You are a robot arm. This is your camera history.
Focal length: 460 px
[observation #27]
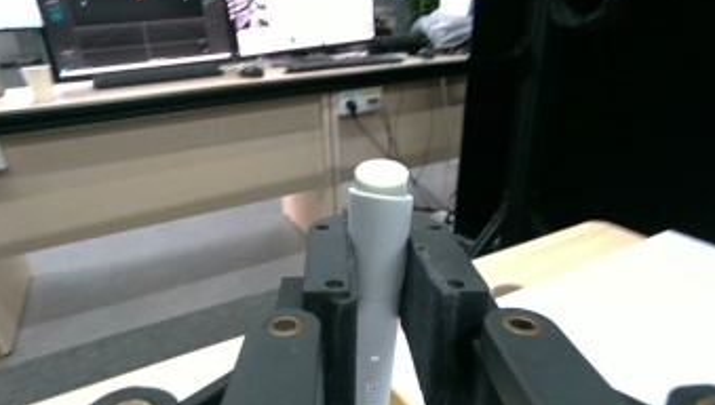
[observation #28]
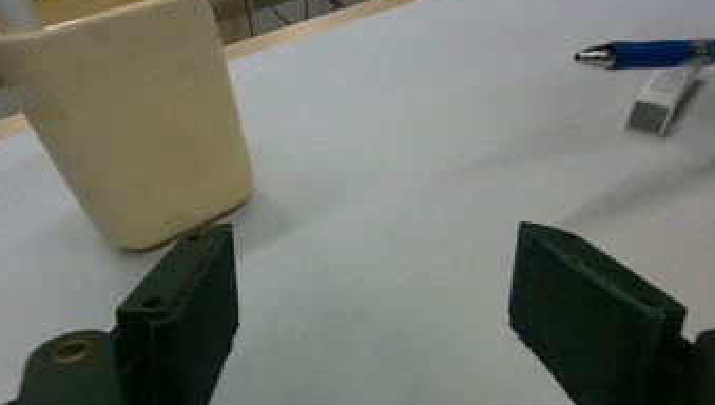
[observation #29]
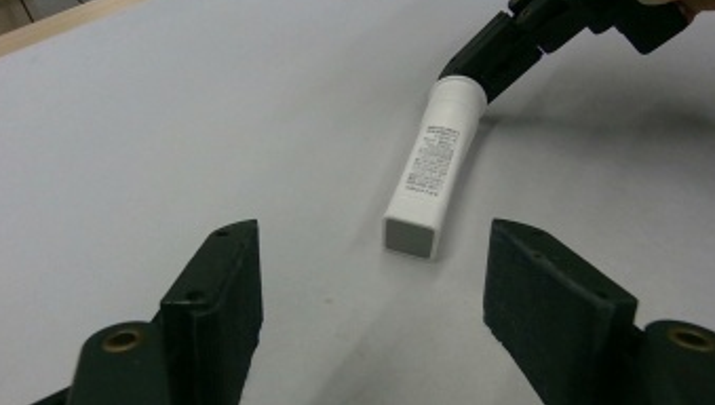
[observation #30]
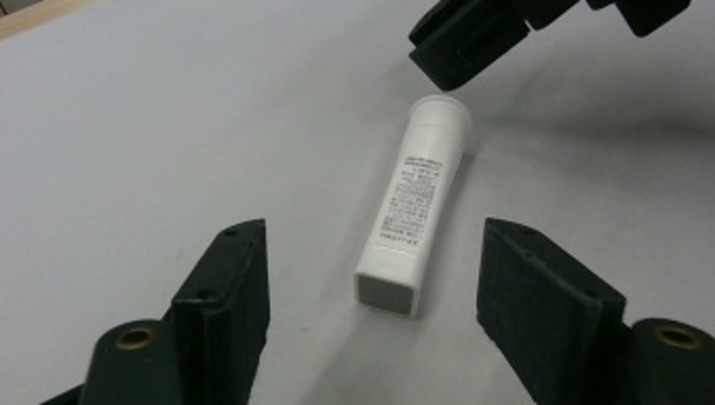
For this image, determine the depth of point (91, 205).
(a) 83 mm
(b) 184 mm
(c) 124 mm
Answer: (b) 184 mm
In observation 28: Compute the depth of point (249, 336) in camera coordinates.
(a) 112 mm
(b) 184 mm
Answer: (b) 184 mm
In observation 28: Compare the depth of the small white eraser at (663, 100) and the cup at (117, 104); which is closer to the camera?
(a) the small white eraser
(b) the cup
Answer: (b) the cup
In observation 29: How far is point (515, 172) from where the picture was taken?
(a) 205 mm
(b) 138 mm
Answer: (a) 205 mm
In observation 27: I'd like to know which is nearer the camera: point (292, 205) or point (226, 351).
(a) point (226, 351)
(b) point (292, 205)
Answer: (a) point (226, 351)
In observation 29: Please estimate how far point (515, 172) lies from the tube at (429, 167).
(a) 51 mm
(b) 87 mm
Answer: (a) 51 mm
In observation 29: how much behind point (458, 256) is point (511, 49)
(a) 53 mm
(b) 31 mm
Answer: (b) 31 mm
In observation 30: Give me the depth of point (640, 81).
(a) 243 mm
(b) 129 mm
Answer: (a) 243 mm
